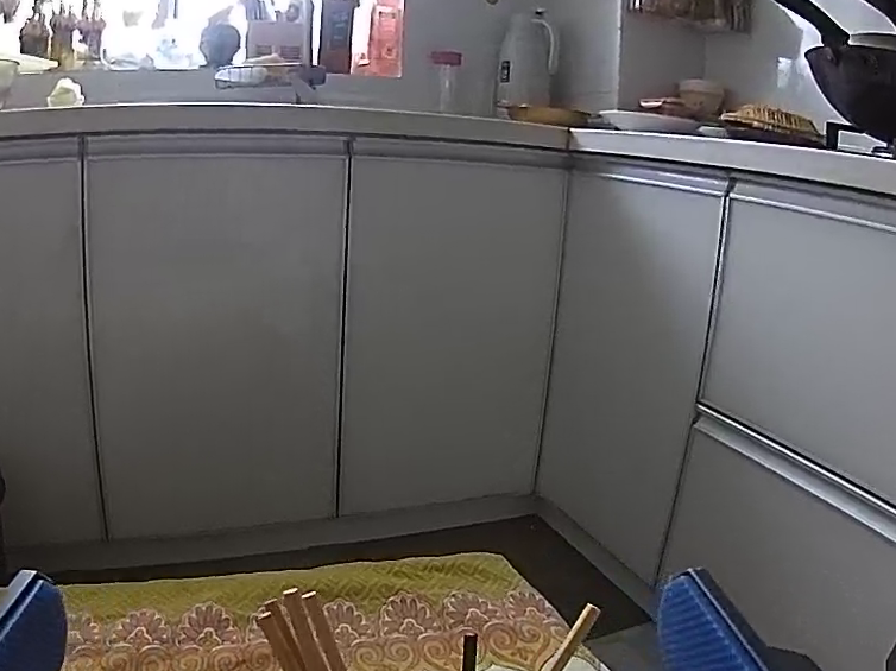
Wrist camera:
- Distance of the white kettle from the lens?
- 1.587m.
